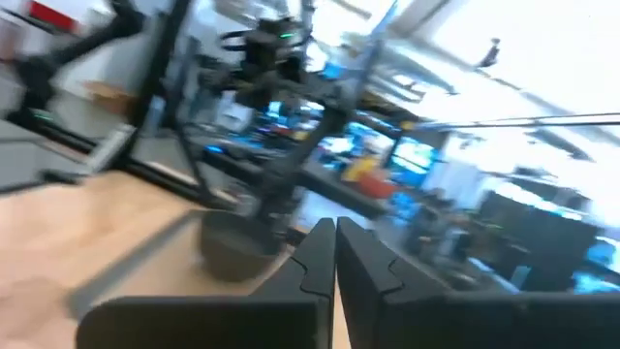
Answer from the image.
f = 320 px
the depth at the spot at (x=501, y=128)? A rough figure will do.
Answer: The distance between the lens and the spot at (x=501, y=128) is 4487mm.
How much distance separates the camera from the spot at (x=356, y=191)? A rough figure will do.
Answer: The distance between the lens and the spot at (x=356, y=191) is 1134mm.
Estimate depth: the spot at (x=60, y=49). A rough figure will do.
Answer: The spot at (x=60, y=49) sits 730mm from the camera.
